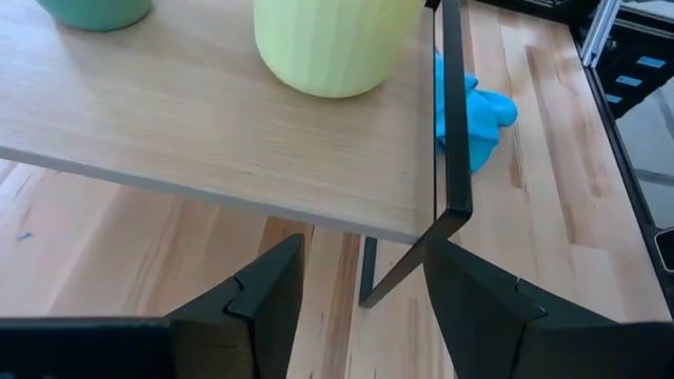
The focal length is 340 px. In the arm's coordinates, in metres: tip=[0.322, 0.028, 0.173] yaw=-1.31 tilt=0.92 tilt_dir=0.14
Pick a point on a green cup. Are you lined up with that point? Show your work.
Green cup: pixel (90, 15)
Where the gripper would land if lowered vertically: (315, 343)
Gap right in the picture ≈ -0.143 m
Gap up in the picture ≈ 0.135 m
Picture right, in the arm's axes = (cos(yaw), sin(yaw)) = (cos(-1.31), sin(-1.31)) = (0.258, -0.966)
Picture up, in the arm's axes = (-sin(yaw), cos(yaw)) = (0.966, 0.258)
Move = gap right * picture right + gap up * picture up = -0.143 * (0.258, -0.966) + 0.135 * (0.966, 0.258) = (0.094, 0.173) m
New position = tip + move = (0.322, 0.028) + (0.094, 0.173) = (0.416, 0.201) m
Distance to move = sqrt(0.094^2 + 0.173^2) = 0.197 m
Lined up (within 0.02 m)? 0.197 >= 0.02, so no
